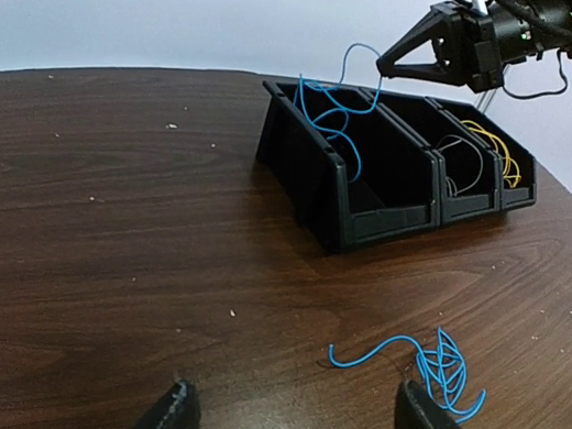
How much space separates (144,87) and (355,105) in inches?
10.71

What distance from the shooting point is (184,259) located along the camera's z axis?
0.262 metres

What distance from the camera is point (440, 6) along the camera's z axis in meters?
0.289

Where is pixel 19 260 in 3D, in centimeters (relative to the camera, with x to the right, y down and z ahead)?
(-19.0, 3.3, 21.5)

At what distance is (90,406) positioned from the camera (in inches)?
6.54

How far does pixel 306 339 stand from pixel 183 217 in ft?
0.450

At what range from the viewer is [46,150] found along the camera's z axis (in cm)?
30.5

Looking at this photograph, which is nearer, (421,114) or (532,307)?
(532,307)

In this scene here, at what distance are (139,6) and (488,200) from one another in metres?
0.536

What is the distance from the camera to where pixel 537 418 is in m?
0.221

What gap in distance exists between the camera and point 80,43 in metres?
0.453

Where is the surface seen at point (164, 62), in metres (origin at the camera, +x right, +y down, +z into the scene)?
(-0.192, -0.239, 0.528)

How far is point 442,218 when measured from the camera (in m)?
0.327

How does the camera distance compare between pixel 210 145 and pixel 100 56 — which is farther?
pixel 100 56

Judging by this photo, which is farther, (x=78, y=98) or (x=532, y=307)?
(x=78, y=98)

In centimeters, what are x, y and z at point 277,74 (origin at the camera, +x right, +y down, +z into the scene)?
(-1.5, -24.6, 61.7)

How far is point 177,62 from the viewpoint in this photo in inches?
21.12

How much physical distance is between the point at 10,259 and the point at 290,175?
0.805 ft

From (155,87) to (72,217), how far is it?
254 mm

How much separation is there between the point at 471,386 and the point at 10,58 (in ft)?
2.259

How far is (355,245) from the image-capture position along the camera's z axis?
0.278 meters

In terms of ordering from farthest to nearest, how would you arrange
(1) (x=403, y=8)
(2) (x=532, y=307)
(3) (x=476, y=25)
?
(1) (x=403, y=8) > (2) (x=532, y=307) > (3) (x=476, y=25)

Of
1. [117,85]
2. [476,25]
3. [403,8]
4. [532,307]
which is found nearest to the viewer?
[476,25]
